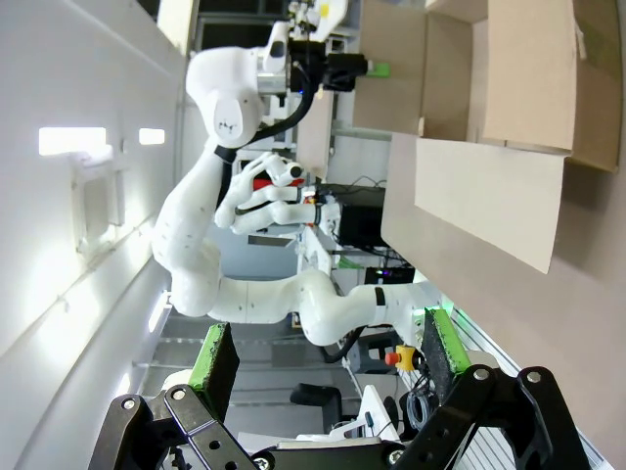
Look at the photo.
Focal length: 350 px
The straight-line distance between the point at column 381, row 277 and the box at column 509, row 78 is 6.0 feet.
Between the point at column 61, row 53 and the box at column 509, row 78, the lens is nearest to the box at column 509, row 78.
The camera is separated from the point at column 381, row 277 by 6.9 feet.
